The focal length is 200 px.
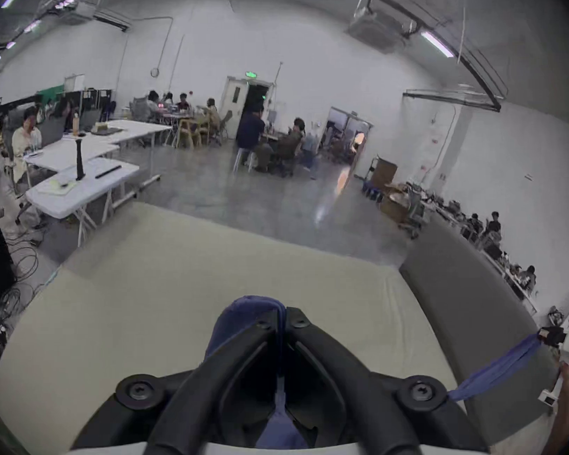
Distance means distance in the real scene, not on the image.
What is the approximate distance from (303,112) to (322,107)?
646mm

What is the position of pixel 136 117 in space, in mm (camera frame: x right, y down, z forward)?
(-3015, -2239, 2900)

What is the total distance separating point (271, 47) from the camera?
4.38m

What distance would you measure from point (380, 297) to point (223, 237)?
0.98 m

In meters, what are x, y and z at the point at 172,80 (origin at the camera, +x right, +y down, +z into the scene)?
(-3.584, -4.725, 4.592)

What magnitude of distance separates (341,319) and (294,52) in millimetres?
6811

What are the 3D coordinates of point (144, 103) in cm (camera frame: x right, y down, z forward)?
(-274.0, -242.9, 278.3)

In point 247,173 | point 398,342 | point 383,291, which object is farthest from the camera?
point 247,173

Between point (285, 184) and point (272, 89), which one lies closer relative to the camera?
point (285, 184)

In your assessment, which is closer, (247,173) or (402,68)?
(247,173)

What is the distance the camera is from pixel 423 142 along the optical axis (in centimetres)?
598.4

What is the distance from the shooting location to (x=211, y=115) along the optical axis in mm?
4321

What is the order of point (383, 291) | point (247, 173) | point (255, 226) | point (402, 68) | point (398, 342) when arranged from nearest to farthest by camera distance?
point (398, 342) < point (383, 291) < point (255, 226) < point (247, 173) < point (402, 68)

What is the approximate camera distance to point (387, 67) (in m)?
4.67

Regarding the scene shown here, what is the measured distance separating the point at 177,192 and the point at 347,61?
20.836 ft

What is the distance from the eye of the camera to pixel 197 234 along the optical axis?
1024mm

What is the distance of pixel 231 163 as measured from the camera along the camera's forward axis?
392.9cm

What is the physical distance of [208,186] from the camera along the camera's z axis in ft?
9.04

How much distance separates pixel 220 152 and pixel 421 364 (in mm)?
4995

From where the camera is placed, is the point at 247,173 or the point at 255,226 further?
the point at 247,173

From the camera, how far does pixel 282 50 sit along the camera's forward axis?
446.8cm

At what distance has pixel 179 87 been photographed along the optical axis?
4.78 metres

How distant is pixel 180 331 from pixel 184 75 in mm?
7117
